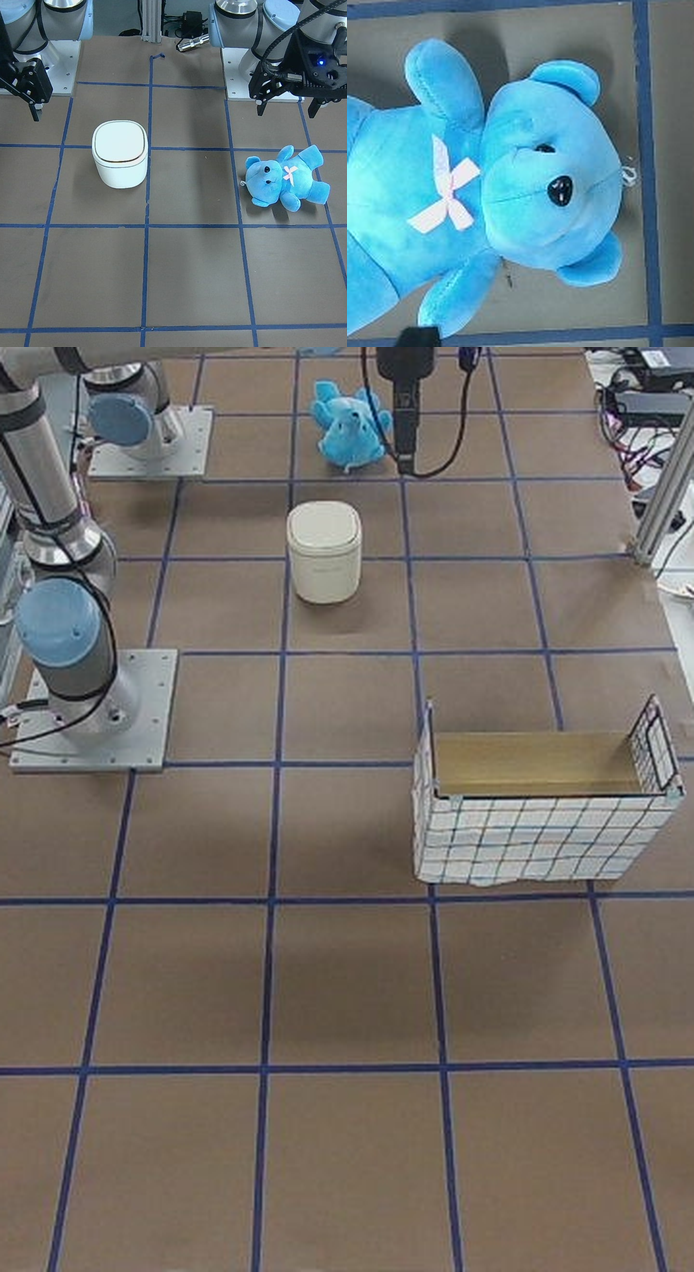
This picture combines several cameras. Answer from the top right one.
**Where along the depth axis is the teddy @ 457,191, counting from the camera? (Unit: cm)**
42.8 cm

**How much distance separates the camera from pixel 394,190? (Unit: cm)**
43.3 cm

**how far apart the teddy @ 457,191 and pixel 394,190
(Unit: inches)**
1.5 in

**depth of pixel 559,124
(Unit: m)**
0.414 m

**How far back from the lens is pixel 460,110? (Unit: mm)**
424 mm

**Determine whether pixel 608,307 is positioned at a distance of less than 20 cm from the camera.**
no

